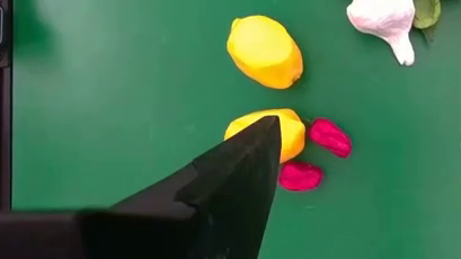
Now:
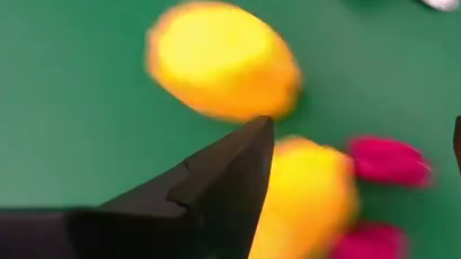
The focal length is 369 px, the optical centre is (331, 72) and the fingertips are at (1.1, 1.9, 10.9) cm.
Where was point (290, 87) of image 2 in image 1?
[294, 79]
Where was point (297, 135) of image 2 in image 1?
[287, 108]
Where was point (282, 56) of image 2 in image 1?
[295, 64]
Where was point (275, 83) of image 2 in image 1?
[286, 76]
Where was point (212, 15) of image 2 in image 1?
[265, 28]
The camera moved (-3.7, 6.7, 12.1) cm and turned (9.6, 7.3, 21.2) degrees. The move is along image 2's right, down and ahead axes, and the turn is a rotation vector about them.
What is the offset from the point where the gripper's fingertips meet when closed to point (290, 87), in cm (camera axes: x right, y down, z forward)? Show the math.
Same point in image 1: (294, 79)
Lens distortion: small
Without the rotation = (294, 79) rotated by (-9.6, -7.3, -21.2) degrees = (262, 164)
Shift in y = 164 − 87 = 77 px
Pixels from centre = 164 − 72 = 92 px
Depth = (focal length × move down − pixels from centre × move ahead) ÷ shift = (369 × 6.7 − 92 × 12.1) ÷ 77 = (2472.3 − 1113.2) ÷ 77 = 1359.1 ÷ 77 = 17.7 cm
Right of the camera = (x − centre x) × depth ÷ focal length = (290 − 331) × 17.7 ÷ 369 = -2.0 cm
Down from the camera = (y − centre y) × depth ÷ focal length = (87 − 72) × 17.7 ÷ 369 = 0.7 cm
Offset = (right, down, depth) − fingertips = (-2.0, 0.7, 17.7) − (1.1, 1.9, 10.9) = (-3.1, -1.2, 6.8) cm
If I closed now, would that point be between the fingertips? no
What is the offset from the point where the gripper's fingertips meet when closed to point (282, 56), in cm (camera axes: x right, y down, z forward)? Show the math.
Same point in image 1: (295, 64)
Lens distortion: small
Without the rotation = (295, 64) rotated by (-9.6, -7.3, -21.2) degrees = (258, 148)
Shift in y = 148 − 56 = 92 px
Pixels from centre = 148 − 72 = 76 px
Depth = (focal length × move down − pixels from centre × move ahead) ÷ shift = (369 × 6.7 − 76 × 12.1) ÷ 92 = (2472.3 − 919.6) ÷ 92 = 1552.7 ÷ 92 = 16.9 cm
Right of the camera = (x − centre x) × depth ÷ focal length = (282 − 331) × 16.9 ÷ 369 = -2.2 cm
Down from the camera = (y − centre y) × depth ÷ focal length = (56 − 72) × 16.9 ÷ 369 = -0.7 cm
Offset = (right, down, depth) − fingertips = (-2.2, -0.7, 16.9) − (1.1, 1.9, 10.9) = (-3.3, -2.6, 6.0) cm
If I closed now, would that point be between the fingertips? no
